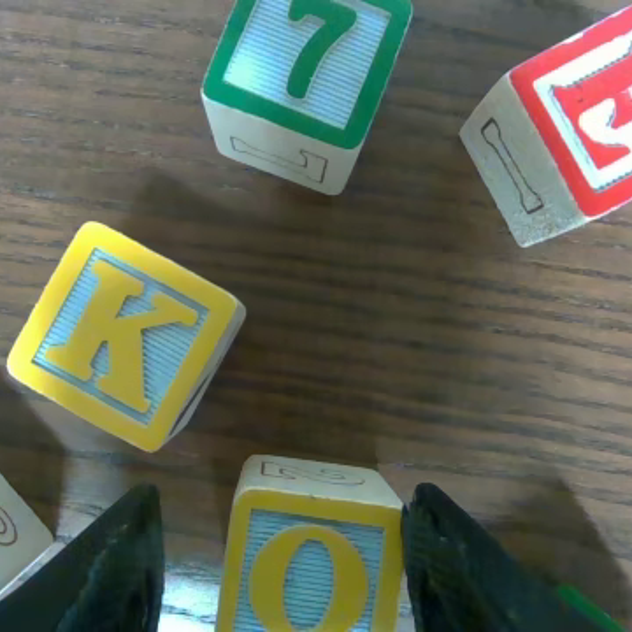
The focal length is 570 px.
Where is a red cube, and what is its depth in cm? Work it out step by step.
Location: (599, 122)
Edge pixels: (544, 50), (627, 201)
Size in the image = √((627 - 544)² + (201 - 50)²) = 172 px
Actual size ≈ 3.0 cm
Depth = focal length · actual size / size in the image = 570 · 3.0 / 172 = 9.9 cm
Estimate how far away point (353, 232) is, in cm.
12.8
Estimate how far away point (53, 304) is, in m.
0.096
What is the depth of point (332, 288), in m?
0.127
